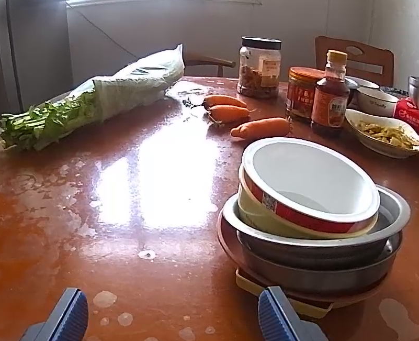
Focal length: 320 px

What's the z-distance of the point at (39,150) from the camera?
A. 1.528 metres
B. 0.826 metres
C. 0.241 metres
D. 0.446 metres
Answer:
D
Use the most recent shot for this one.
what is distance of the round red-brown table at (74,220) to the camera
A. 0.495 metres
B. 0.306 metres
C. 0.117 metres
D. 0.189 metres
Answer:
B
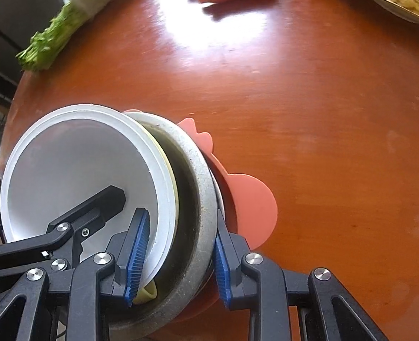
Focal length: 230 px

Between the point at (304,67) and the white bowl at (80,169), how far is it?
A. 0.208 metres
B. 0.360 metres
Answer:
A
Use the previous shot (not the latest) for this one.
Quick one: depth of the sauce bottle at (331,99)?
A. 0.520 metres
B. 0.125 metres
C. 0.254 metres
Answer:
A
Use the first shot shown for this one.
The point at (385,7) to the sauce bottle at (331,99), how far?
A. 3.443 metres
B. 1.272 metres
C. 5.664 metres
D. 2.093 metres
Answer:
B
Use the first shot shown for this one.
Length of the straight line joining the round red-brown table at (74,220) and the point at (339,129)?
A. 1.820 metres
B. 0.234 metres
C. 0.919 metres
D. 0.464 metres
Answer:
D
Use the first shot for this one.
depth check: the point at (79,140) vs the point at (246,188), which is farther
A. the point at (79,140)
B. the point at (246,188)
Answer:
A
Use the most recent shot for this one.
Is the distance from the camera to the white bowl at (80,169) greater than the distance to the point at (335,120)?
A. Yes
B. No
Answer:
B
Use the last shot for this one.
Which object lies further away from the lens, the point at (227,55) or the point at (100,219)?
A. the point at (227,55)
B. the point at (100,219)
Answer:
A
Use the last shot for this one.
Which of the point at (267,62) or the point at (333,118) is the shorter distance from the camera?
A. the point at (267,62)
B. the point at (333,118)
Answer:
B
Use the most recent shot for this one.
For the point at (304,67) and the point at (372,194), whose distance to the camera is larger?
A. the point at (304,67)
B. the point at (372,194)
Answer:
A
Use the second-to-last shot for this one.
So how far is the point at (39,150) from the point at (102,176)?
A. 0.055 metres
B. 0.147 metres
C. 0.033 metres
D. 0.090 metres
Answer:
B
